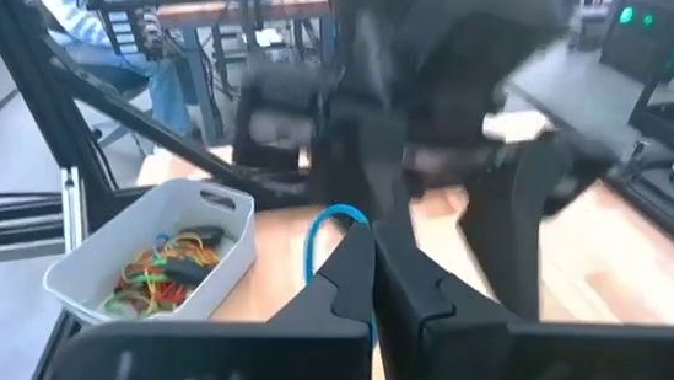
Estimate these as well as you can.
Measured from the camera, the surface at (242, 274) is 46.8 centimetres away.
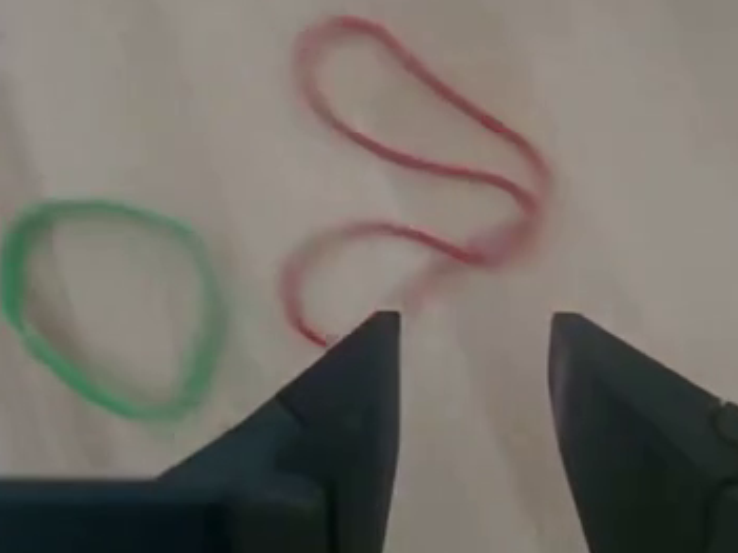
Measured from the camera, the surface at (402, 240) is 18.5 centimetres away.
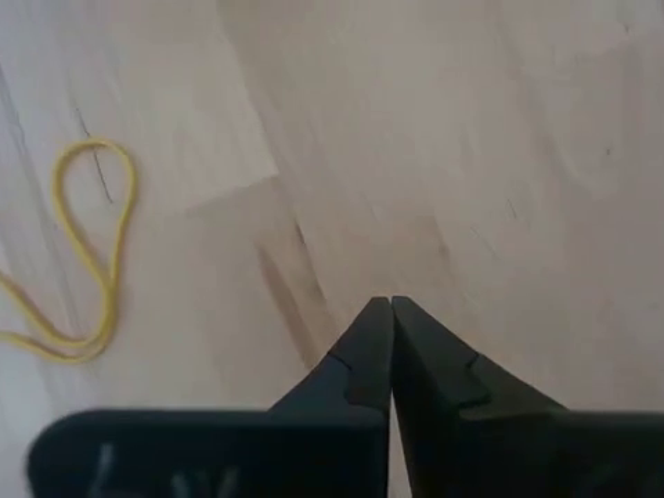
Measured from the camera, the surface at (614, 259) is 14.5 centimetres away.
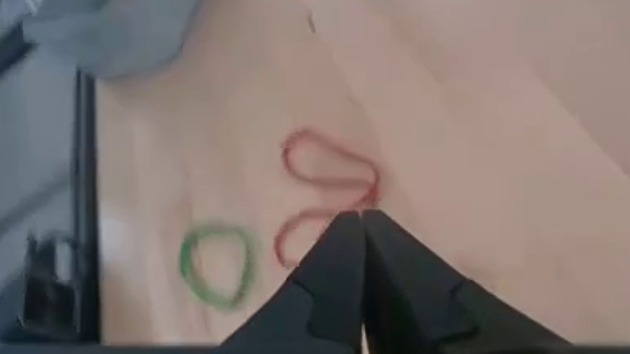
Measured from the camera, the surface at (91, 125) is 51.4 centimetres away.
